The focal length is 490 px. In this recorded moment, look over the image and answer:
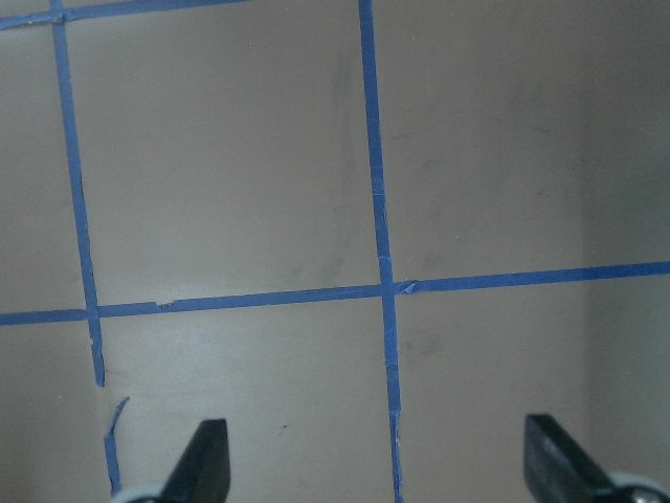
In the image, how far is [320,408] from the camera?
408 mm

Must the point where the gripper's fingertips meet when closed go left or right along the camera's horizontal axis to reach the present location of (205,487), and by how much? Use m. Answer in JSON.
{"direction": "left", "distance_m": 0.044}

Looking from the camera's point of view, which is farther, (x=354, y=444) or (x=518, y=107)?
(x=354, y=444)

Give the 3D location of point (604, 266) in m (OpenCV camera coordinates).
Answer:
(0.211, 0.012, 0.384)

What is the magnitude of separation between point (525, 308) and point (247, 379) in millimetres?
235

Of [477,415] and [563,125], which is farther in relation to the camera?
[477,415]

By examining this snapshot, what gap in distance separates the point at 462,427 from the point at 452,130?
241mm

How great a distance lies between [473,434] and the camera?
404mm

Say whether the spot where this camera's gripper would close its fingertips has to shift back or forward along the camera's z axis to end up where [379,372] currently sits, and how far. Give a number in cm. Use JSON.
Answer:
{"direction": "forward", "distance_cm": 24.2}

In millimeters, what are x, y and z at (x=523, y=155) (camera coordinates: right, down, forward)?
(145, -75, 378)

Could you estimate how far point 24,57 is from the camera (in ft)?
1.27

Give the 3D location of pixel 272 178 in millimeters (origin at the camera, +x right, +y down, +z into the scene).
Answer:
(-52, -58, 389)

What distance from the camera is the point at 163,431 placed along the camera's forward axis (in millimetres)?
417

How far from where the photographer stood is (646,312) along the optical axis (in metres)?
0.39

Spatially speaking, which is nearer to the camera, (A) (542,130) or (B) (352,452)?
(A) (542,130)

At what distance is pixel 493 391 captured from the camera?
399 millimetres

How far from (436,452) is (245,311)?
198 millimetres

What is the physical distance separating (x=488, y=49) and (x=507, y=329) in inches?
8.62

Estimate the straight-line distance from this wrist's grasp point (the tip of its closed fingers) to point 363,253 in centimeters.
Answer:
23.9

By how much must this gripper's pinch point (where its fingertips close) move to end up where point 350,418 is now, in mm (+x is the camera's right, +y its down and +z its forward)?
(-1, 82, 248)

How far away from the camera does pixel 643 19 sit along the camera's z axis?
0.36 m

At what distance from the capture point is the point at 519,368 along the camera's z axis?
0.40 meters

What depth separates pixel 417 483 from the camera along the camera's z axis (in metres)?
0.41

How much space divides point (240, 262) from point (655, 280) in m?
0.33

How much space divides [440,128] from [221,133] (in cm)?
17.2
